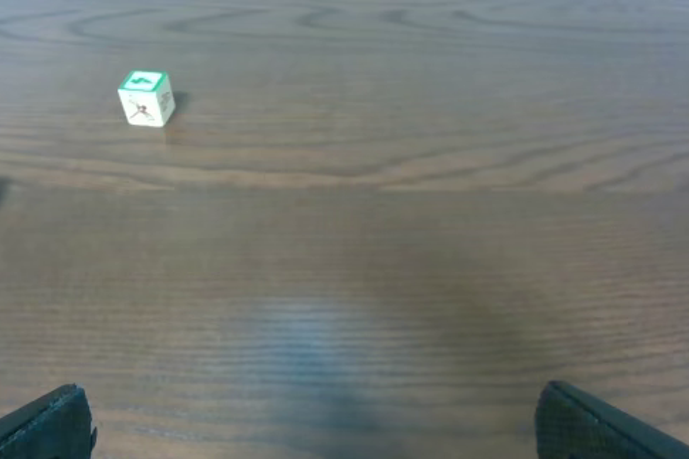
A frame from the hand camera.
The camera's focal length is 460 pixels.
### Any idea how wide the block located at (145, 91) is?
3.8 centimeters

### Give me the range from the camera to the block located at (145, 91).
33.4 centimeters

